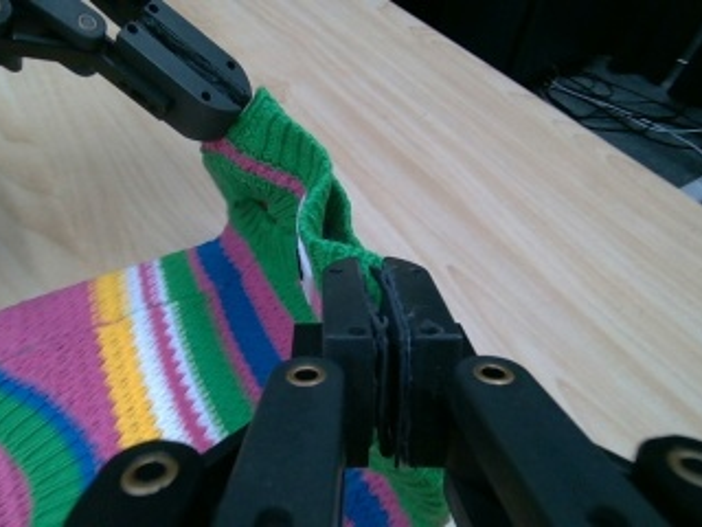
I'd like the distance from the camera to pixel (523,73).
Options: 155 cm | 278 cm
155 cm
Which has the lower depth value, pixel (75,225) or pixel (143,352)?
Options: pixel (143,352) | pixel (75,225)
pixel (143,352)
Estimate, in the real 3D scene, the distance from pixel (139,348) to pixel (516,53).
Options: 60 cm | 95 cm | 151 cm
151 cm
